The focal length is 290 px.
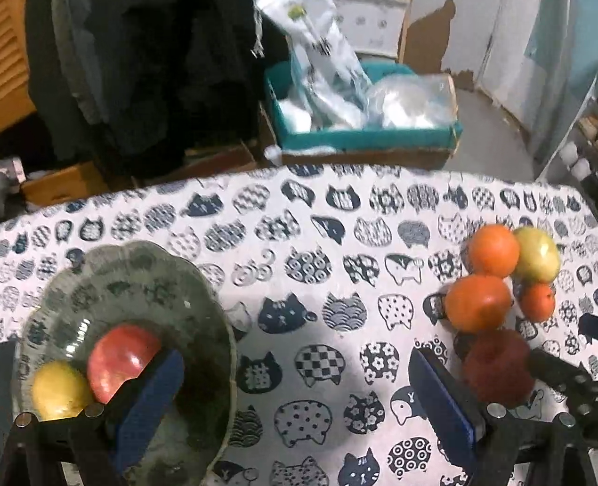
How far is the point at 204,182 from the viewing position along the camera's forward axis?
1.032ft

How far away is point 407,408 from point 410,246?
0.165 metres

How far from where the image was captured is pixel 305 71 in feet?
1.420

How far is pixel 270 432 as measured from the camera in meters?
0.176

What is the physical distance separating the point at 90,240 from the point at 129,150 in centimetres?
24.2

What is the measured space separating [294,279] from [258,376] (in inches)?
3.39

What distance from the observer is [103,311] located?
0.820 feet

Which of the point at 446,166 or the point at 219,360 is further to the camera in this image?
the point at 446,166

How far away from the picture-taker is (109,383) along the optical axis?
15.5 centimetres

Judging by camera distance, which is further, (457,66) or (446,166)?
(457,66)

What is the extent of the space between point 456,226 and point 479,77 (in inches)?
70.17

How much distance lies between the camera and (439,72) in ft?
4.522

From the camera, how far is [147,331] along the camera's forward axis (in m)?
0.192

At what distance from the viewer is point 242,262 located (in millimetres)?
259

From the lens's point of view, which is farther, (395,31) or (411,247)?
(395,31)

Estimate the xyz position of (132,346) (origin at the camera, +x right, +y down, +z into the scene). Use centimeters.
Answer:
(-12.0, 7.2, 17.3)

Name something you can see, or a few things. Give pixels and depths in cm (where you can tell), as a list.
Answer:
- red apple (121, 364): 16.3 cm
- yellow fruit (55, 389)
- green glass bowl (202, 307)

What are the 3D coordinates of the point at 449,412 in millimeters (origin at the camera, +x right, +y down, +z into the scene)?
(46, 50, 68)
